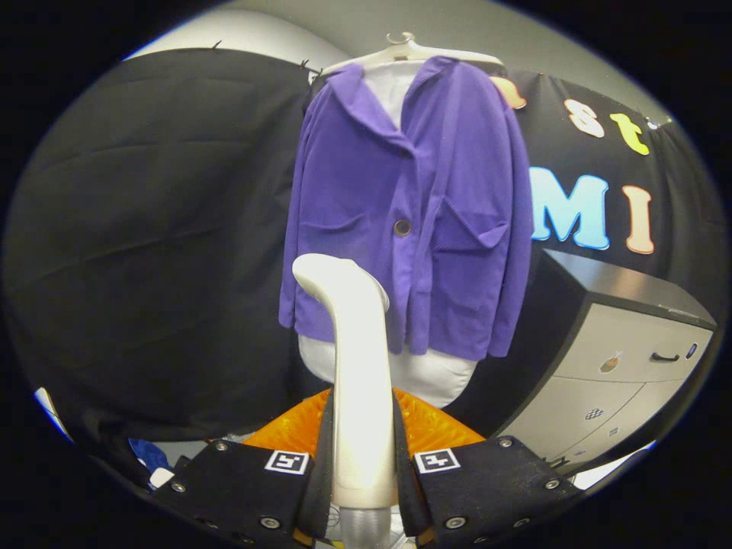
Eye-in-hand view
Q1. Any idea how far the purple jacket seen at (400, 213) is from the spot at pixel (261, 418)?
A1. around 129.5 centimetres

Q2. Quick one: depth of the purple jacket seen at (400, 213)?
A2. around 31.4 centimetres

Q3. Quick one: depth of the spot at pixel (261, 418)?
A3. around 99.5 centimetres

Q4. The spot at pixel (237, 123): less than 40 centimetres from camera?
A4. no

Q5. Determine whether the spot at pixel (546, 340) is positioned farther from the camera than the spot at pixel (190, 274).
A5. no

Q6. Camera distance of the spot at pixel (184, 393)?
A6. around 69.3 centimetres

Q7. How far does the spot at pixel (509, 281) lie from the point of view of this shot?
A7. around 29.7 centimetres

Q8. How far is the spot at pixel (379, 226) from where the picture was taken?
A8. around 34.3 centimetres

